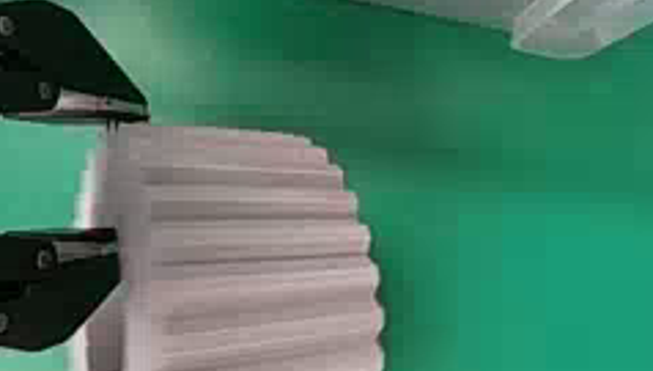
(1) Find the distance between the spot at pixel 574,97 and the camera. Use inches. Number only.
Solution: 9.4
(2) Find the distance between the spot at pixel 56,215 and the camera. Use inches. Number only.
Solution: 9.2
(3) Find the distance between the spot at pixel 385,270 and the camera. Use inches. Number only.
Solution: 9.1
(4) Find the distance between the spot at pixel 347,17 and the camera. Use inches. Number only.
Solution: 9.4
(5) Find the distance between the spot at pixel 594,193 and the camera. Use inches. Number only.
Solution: 9.3
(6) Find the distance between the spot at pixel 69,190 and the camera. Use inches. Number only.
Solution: 9.2
